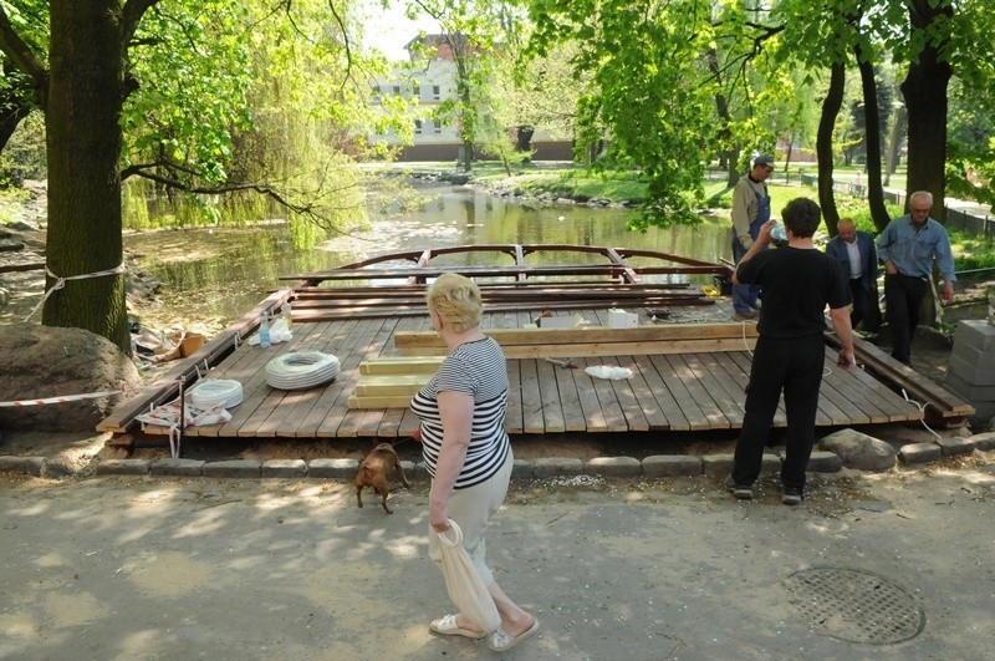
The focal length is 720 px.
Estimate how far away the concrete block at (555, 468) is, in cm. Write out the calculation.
Edge pixels: (532, 469), (583, 465)
Actual size ≈ 37.6 cm
Size in the image = √((583 − 532)² + (469 − 465)²) = 51 px
Depth = focal length × actual size ÷ size in the image = 720 × 37.6 ÷ 51 = 530.8 cm
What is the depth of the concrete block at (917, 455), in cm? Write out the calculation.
Edge pixels: (897, 456), (941, 450)
Actual size ≈ 33.0 cm
Size in the image = √((941 − 897)² + (456 − 450)²) = 44 px
Depth = focal length × actual size ÷ size in the image = 720 × 33.0 ÷ 44 = 540.0 cm
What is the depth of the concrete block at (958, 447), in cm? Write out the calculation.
Edge pixels: (940, 448), (974, 443)
Actual size ≈ 25.7 cm
Size in the image = √((974 − 940)² + (448 − 443)²) = 34 px
Depth = focal length × actual size ÷ size in the image = 720 × 25.7 ÷ 34 = 544.2 cm
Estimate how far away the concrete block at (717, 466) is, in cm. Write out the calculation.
Edge pixels: (702, 464), (733, 464)
Actual size ≈ 22.5 cm
Size in the image = 733 − 702 = 31 px
Depth = focal length × actual size ÷ size in the image = 720 × 22.5 ÷ 31 = 522.6 cm
